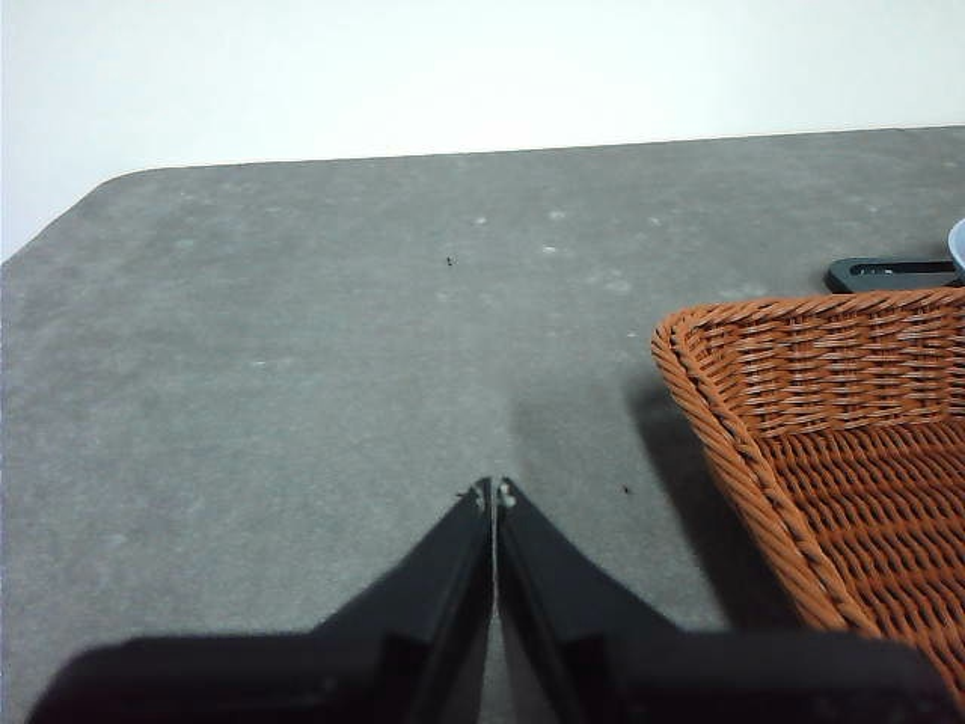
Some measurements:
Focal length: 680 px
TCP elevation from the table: 0.118 m
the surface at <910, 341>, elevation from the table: 0.045 m
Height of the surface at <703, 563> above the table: 0.000 m
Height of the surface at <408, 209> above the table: 0.000 m
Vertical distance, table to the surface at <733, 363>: 0.042 m
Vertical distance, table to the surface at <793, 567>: 0.065 m
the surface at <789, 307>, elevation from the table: 0.063 m
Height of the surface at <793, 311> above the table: 0.062 m
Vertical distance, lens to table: 0.214 m
